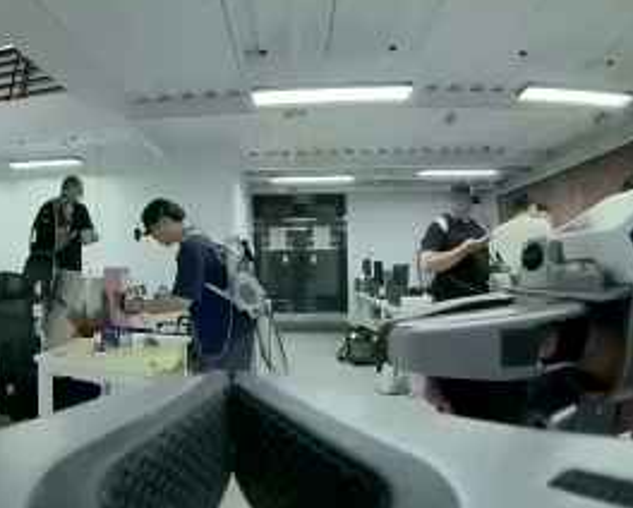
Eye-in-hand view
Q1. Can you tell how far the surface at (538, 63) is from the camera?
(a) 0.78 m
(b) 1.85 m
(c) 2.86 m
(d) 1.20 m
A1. c

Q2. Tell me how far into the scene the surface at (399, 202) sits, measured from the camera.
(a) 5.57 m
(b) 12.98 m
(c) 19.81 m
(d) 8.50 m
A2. a

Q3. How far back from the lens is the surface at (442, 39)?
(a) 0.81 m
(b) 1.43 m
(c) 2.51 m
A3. c

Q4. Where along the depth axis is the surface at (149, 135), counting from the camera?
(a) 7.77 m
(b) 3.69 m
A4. b

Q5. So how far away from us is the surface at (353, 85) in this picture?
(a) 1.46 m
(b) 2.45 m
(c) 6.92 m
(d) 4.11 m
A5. b

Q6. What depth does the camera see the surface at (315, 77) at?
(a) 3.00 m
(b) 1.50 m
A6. a

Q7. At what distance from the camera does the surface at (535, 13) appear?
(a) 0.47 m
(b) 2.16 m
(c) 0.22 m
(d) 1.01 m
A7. b

